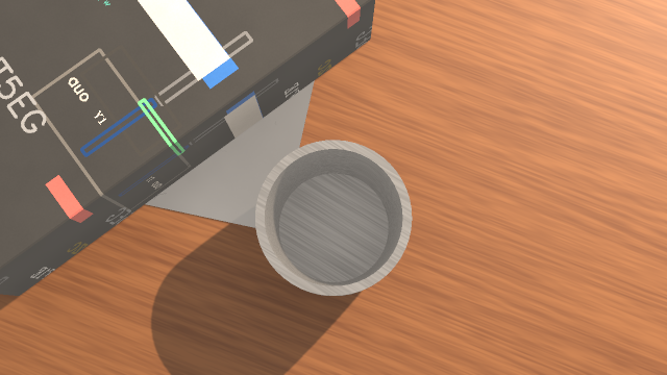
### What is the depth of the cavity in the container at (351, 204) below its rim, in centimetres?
5 centimetres.

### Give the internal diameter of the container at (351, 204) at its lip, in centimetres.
7 centimetres.

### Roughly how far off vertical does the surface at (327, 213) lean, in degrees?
90°.

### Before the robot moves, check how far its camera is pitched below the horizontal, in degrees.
81°.

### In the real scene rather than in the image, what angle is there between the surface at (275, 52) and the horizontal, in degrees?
0°.

